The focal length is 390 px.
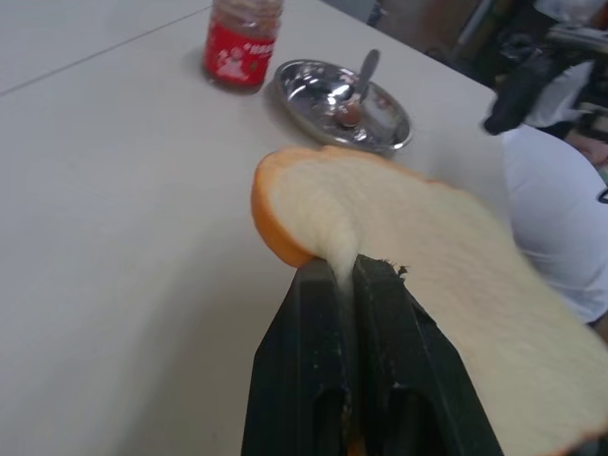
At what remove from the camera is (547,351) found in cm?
12.1

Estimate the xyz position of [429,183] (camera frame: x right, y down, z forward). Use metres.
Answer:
(0.056, -0.020, 0.174)

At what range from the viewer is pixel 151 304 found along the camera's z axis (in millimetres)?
194

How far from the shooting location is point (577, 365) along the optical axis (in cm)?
12.0

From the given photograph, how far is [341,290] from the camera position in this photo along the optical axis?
0.278ft

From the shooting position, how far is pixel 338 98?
396mm

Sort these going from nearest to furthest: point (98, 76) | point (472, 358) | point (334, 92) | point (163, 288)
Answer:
point (472, 358) < point (163, 288) < point (98, 76) < point (334, 92)

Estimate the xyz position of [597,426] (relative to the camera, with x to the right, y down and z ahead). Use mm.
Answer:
(81, 55, 105)

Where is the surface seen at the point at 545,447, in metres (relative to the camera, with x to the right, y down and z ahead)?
(0.063, 0.057, 0.099)

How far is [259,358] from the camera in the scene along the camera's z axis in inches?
2.56

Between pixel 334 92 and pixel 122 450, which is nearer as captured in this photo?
pixel 122 450

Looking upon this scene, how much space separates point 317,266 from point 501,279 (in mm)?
96

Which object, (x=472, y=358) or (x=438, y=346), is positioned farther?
(x=472, y=358)

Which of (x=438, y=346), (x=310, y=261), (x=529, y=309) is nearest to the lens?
(x=438, y=346)

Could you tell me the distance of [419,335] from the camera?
64 mm

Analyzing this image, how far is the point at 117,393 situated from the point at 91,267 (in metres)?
0.067

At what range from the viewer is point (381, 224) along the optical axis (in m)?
0.129

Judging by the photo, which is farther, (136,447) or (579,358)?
(136,447)

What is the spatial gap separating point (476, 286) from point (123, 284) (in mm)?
164

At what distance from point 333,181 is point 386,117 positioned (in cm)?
29.6

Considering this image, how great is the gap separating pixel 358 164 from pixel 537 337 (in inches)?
3.26

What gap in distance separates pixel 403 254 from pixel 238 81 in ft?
0.863

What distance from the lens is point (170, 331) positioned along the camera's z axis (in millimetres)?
187
